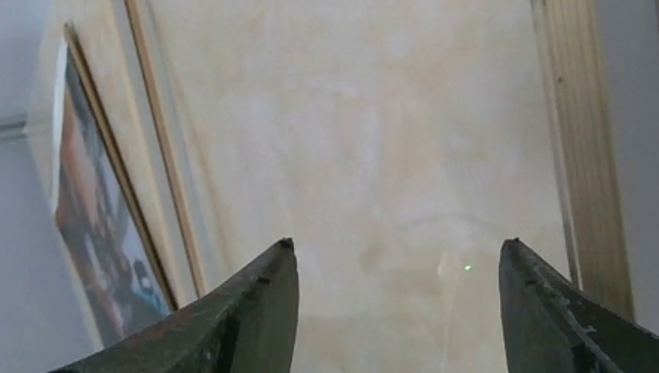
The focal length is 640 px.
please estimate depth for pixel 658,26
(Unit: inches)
The camera is 4.8 inches from pixel 658,26.
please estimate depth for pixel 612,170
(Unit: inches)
The camera is 5.3 inches from pixel 612,170.
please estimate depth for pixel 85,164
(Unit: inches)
The camera is 25.9 inches from pixel 85,164.
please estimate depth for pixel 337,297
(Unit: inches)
The camera is 11.0 inches from pixel 337,297.
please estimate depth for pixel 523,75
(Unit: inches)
The camera is 6.2 inches from pixel 523,75.
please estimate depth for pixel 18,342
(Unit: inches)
The camera is 39.7 inches from pixel 18,342.
